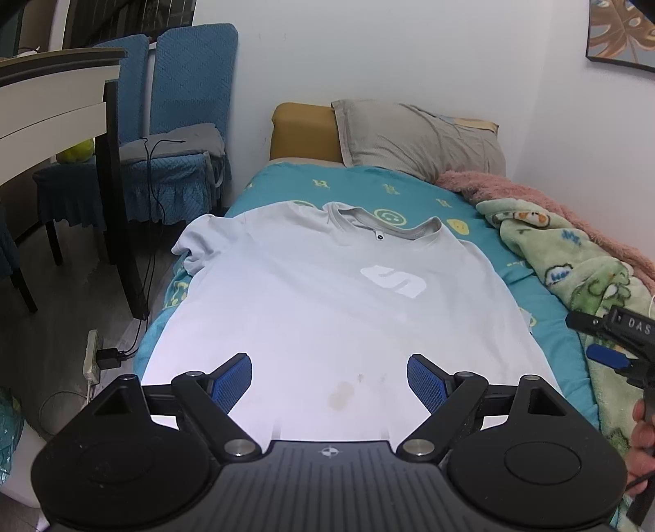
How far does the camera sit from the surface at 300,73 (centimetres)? Approx. 95.9 cm.
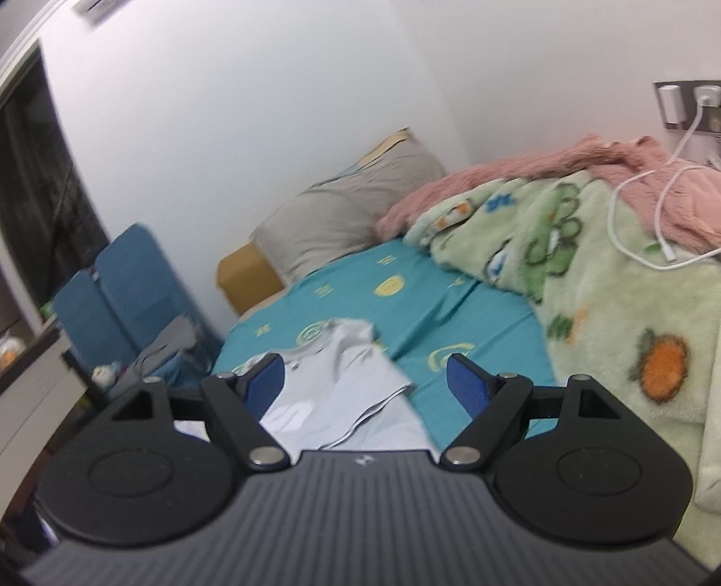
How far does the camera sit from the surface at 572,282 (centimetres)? Approx. 33.9 cm.
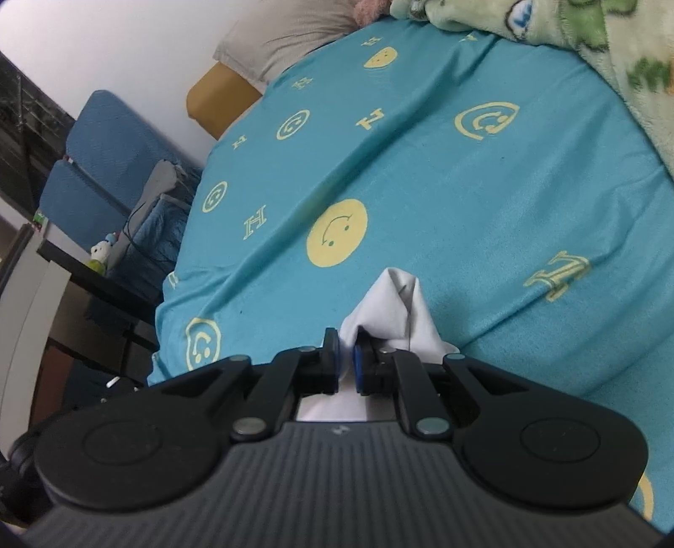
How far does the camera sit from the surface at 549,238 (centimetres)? Approx. 17.3 cm.
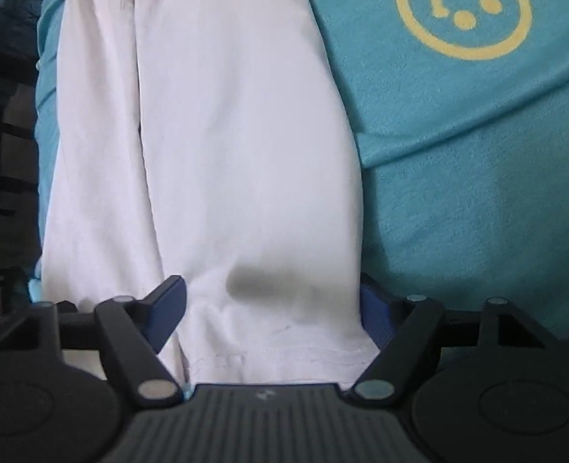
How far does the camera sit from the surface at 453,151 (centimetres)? Approx. 16.0 cm.
